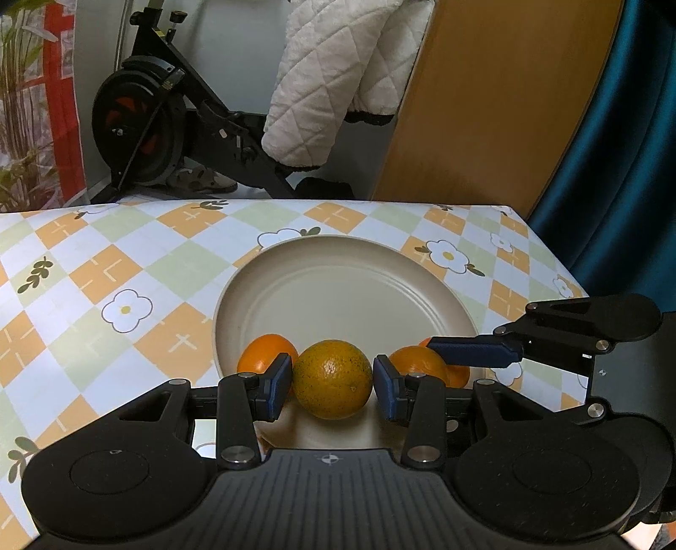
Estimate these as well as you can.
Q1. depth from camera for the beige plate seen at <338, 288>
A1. Around 26.1cm.

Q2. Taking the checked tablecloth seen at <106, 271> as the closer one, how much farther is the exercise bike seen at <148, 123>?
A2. Approximately 58.5cm.

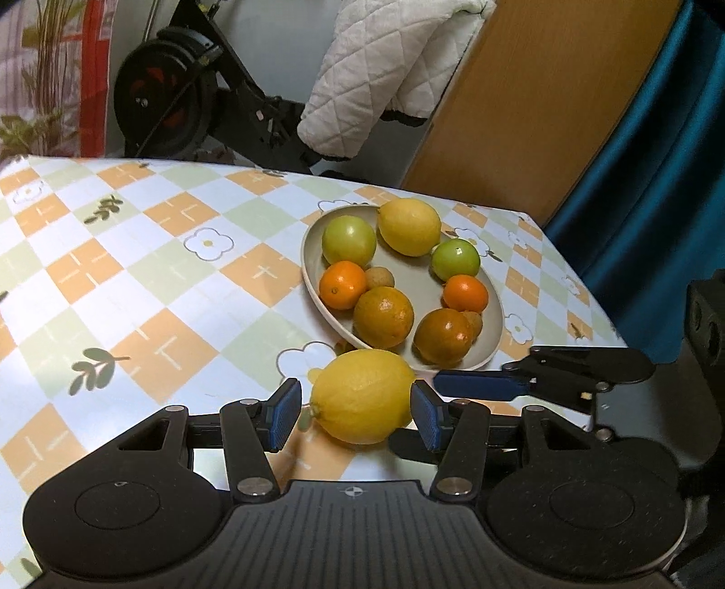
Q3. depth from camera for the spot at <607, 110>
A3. Around 42.5cm.

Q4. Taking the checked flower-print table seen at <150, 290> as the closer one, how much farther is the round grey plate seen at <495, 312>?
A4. Approximately 8.7cm.

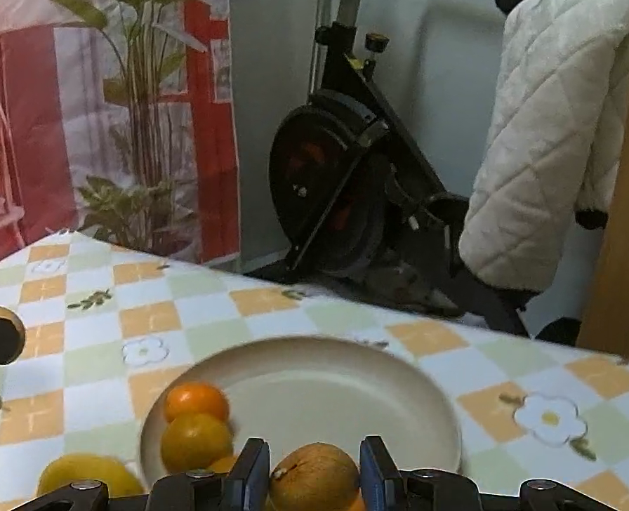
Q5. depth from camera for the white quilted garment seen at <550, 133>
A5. Around 65.0cm.

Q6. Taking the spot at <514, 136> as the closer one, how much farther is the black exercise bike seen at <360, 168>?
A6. Approximately 54.0cm.

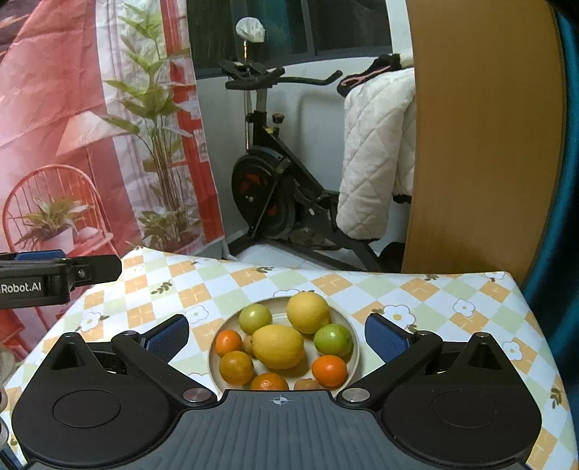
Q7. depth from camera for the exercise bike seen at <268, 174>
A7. Around 122.6cm.

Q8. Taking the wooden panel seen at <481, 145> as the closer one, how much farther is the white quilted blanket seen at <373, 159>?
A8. Approximately 29.9cm.

